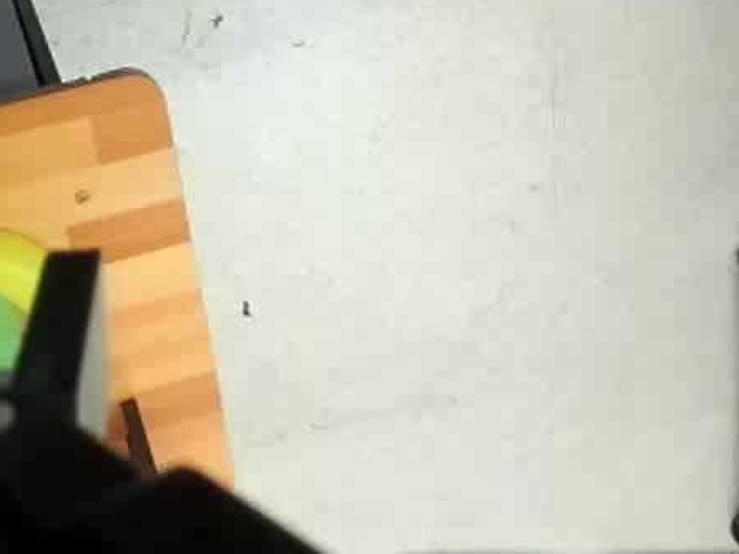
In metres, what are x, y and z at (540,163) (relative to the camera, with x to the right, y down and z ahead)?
(0.190, -0.130, 1.403)

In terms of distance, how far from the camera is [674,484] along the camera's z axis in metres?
1.77

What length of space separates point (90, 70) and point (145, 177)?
582 millimetres

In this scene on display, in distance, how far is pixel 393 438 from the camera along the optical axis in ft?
5.09

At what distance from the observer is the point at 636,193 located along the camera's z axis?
1.47m

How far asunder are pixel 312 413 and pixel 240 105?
1.380 ft

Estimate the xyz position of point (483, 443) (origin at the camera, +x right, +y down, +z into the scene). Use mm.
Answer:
(140, 209, 1609)

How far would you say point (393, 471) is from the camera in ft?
5.18

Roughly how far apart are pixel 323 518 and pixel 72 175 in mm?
1038

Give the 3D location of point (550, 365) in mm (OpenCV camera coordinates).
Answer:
(221, 107, 1575)

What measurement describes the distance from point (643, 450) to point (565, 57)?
617 mm

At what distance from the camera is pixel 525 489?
168.0 cm

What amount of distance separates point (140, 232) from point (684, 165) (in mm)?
973

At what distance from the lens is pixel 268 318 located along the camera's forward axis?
138.6 centimetres

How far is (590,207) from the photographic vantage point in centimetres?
145.9

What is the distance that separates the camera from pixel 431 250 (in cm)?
141.7

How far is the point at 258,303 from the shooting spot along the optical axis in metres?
1.37
